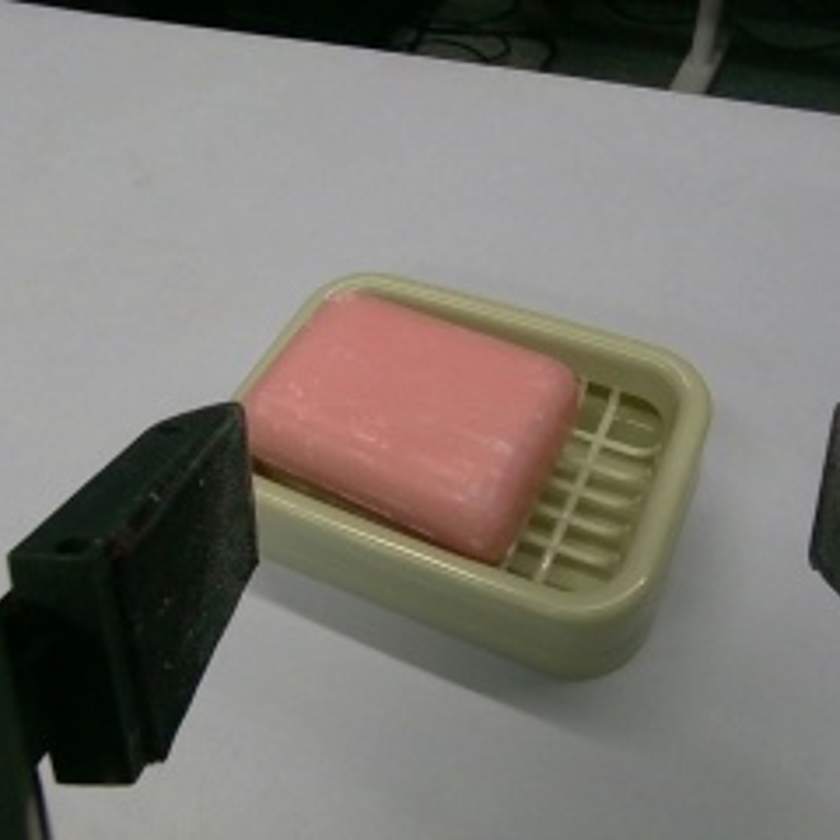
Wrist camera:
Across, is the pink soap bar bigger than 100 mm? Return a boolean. false
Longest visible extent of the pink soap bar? about 76 mm
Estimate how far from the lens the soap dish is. about 167 mm
